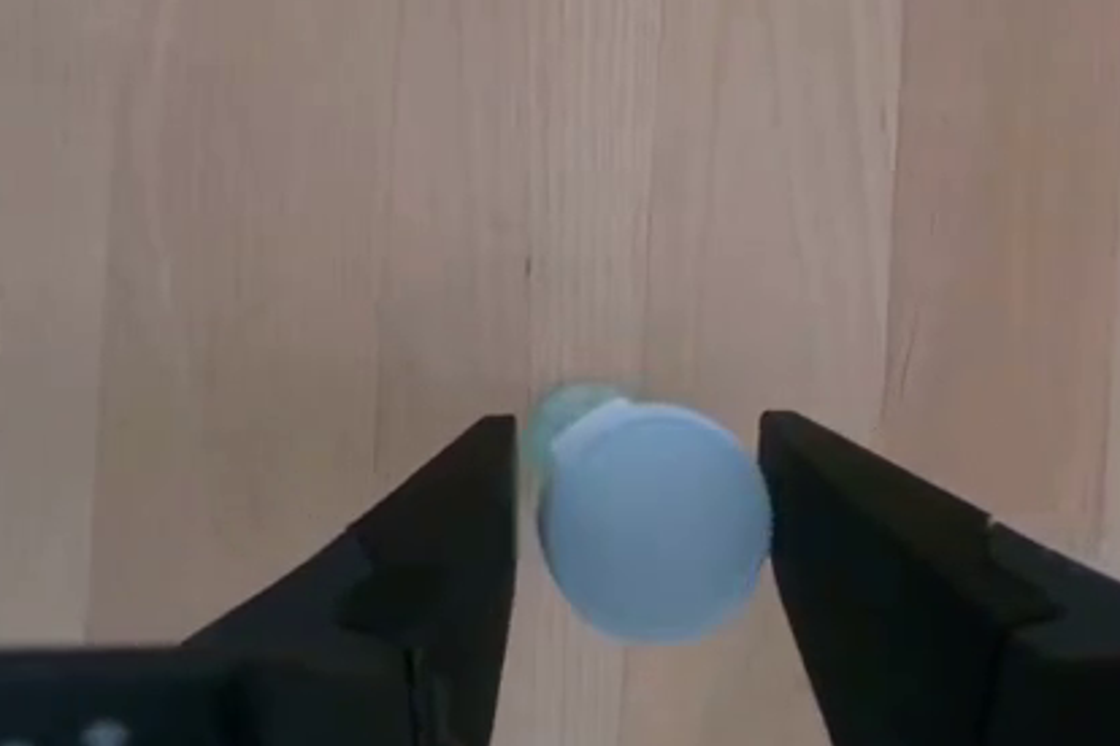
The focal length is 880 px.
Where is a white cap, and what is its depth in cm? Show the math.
Location: (653, 495)
Edge pixels: (636, 638), (673, 406)
Apparent size = √((673 − 636)² + (638 − 406)²) = 235 px
Actual size ≈ 2.5 cm
Depth = focal length × actual size ÷ apparent size = 880 × 2.5 ÷ 235 = 9.4 cm
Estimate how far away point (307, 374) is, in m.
0.16
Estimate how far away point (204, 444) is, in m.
0.15
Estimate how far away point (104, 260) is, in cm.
15.2
